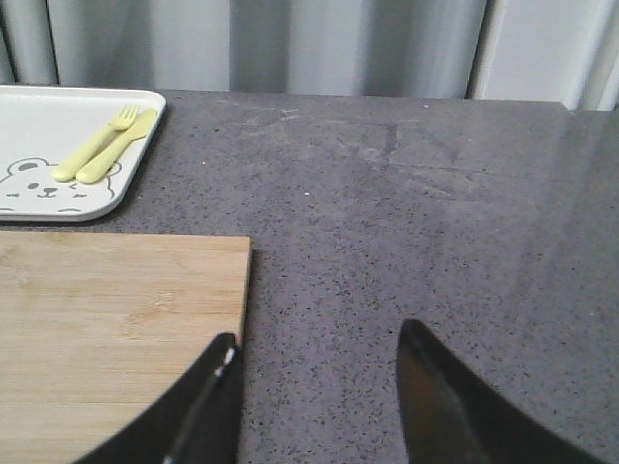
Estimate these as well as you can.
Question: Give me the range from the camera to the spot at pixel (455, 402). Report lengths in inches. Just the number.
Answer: 3.1

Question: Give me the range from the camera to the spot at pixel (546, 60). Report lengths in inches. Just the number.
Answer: 26.5

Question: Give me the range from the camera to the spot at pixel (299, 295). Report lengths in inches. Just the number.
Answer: 15.3

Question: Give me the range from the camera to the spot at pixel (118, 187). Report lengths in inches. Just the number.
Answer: 19.1

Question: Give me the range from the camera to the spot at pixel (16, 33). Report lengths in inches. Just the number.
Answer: 25.9

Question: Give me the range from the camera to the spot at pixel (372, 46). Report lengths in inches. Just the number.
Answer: 26.8

